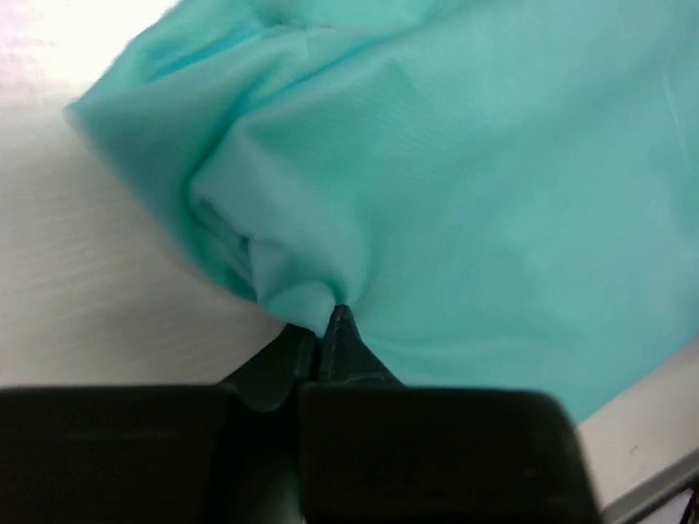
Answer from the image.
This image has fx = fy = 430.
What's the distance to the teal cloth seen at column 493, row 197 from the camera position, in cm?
16cm
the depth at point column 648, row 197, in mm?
204mm
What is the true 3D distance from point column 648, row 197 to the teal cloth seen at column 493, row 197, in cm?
10cm
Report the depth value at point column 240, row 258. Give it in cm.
13cm
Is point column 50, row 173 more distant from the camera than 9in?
No
